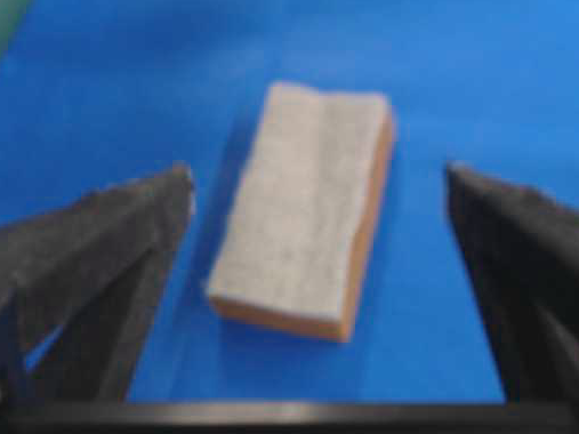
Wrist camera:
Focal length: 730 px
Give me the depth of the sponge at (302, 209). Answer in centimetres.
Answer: approx. 27.9 cm
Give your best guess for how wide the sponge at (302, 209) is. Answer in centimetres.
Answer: approx. 6.2 cm
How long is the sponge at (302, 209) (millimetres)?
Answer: approx. 100 mm
